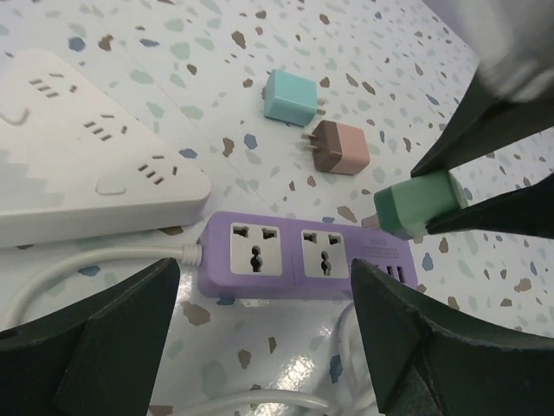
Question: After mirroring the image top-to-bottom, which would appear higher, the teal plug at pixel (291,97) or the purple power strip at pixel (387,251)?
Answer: the purple power strip

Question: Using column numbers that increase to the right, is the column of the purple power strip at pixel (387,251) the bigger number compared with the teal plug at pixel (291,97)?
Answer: yes

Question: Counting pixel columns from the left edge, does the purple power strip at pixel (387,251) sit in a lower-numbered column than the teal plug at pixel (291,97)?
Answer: no

